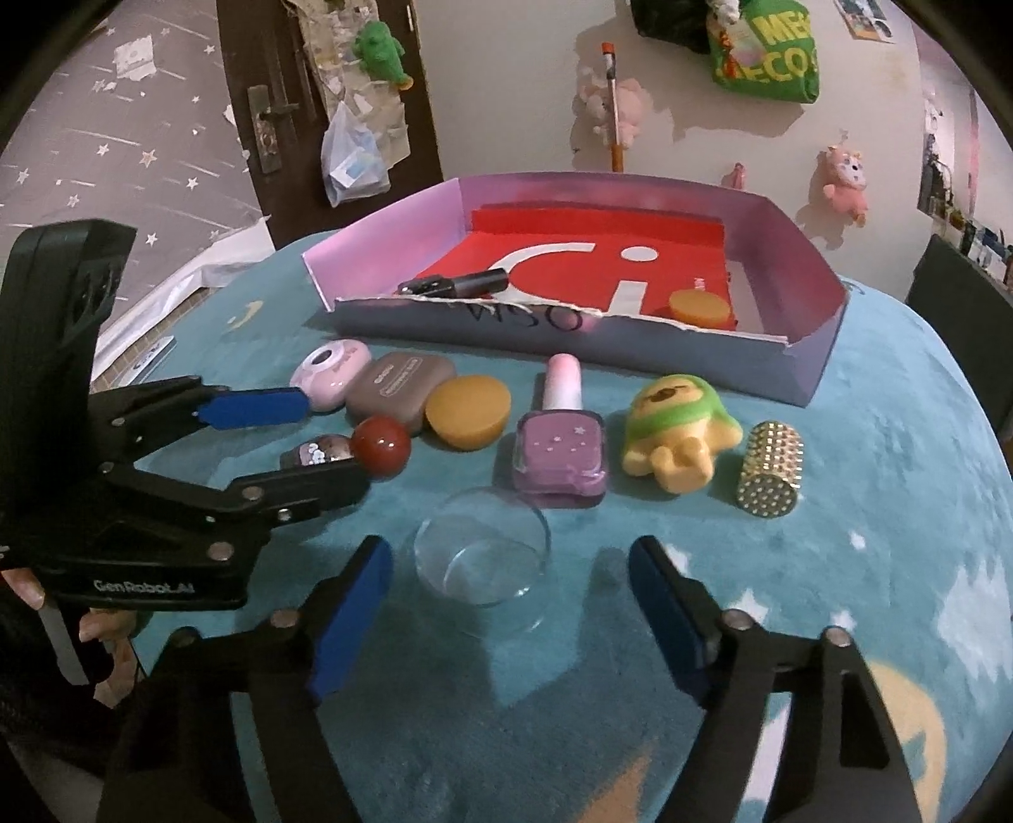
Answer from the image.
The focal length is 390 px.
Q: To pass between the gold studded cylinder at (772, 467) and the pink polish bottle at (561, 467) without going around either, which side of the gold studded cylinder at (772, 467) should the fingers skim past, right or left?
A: Left.
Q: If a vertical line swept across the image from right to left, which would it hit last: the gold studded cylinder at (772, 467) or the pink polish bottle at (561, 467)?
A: The pink polish bottle.
